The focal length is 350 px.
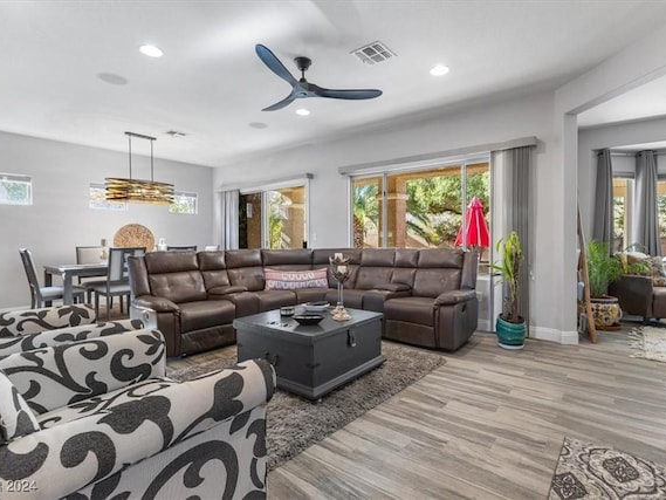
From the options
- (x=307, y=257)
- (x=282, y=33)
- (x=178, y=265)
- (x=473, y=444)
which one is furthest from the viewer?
(x=307, y=257)

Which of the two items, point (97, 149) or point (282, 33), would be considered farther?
point (97, 149)

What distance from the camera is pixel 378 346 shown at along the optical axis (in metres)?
3.13

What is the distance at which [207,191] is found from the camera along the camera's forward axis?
316 inches

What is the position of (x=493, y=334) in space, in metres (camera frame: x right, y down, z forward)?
(1.96, 1.03, 4.17)

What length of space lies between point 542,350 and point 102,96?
18.2 ft

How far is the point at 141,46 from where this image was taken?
2.95 meters

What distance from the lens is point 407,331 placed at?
3.72m

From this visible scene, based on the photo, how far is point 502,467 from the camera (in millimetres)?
1743

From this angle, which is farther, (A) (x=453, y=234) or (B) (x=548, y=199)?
(A) (x=453, y=234)

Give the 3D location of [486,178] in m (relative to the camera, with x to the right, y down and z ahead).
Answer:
(1.97, -0.92, 4.39)

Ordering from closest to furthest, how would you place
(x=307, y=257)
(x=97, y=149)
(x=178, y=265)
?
(x=178, y=265) → (x=307, y=257) → (x=97, y=149)

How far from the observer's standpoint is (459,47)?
2.91 meters

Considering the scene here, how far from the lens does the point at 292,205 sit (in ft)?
22.4

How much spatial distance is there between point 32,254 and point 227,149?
3.49 m

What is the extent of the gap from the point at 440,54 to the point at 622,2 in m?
1.26

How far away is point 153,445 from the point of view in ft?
3.19

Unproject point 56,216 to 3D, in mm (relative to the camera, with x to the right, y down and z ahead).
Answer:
(-4546, -561, 5914)

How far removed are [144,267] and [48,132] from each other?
10.9 ft

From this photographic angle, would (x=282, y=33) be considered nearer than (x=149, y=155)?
Yes

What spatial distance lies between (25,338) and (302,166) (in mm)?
5099

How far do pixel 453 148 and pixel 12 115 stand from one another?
5.76 m

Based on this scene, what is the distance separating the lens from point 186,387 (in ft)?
3.66
